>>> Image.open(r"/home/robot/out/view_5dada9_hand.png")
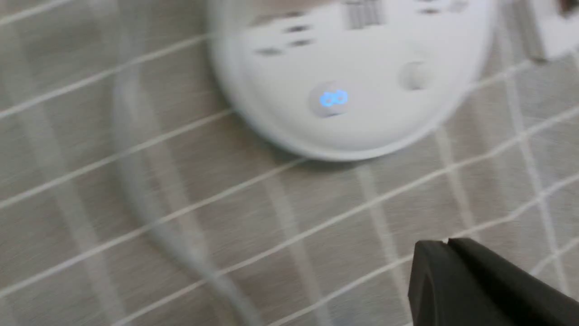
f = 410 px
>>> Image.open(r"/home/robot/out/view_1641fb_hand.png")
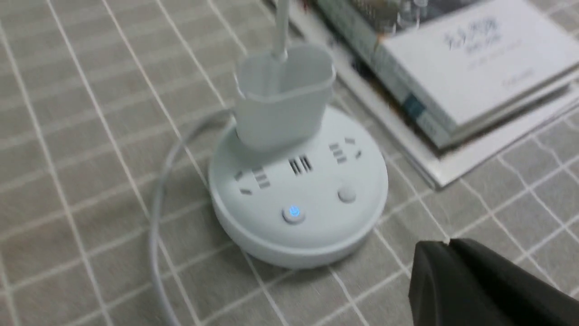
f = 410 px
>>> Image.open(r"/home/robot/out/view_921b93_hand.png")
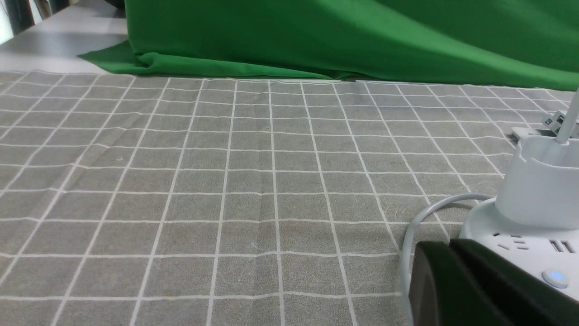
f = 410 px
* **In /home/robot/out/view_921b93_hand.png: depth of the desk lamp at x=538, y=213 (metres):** 0.317
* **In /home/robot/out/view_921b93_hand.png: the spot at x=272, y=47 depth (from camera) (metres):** 0.592
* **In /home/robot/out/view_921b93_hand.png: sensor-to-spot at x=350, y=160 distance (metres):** 0.437
